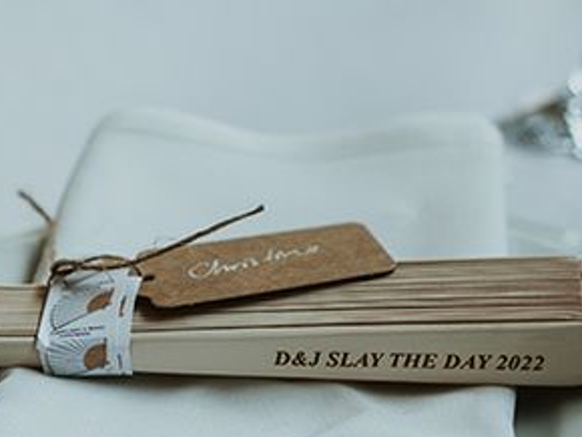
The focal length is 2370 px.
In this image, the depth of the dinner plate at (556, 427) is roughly 63.6 centimetres.
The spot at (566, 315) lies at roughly 63.9 centimetres from the camera.
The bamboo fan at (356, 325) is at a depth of 65.1 centimetres.
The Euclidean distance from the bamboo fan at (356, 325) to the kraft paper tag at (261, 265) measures 4.3 centimetres.
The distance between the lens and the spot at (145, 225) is 73.4 centimetres.
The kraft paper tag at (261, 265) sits 68.2 centimetres from the camera.
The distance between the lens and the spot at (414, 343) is 64.4 centimetres.
